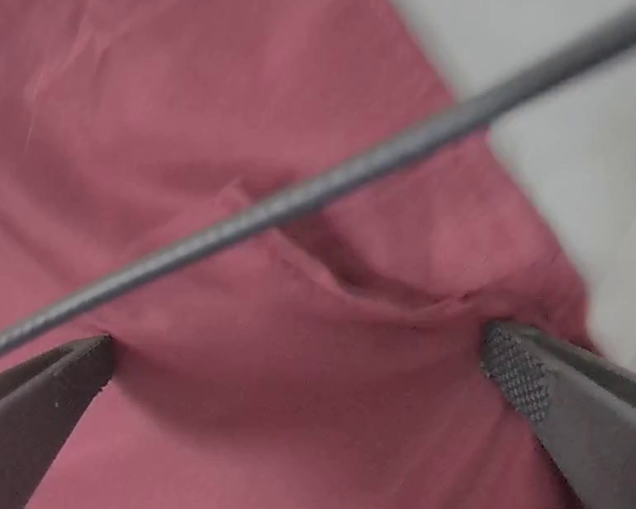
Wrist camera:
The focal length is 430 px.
is the spot at pixel (205, 442) nearer to camera compared to the spot at pixel (586, 146)
Options: Yes | No

No

Is it the spot at pixel (170, 149) or the spot at pixel (527, 143) that's closer to the camera?
Options: the spot at pixel (527, 143) | the spot at pixel (170, 149)

the spot at pixel (527, 143)

What's the distance from my viewpoint to the spot at pixel (77, 30)?
Options: 12.2 cm | 24.0 cm

12.2 cm

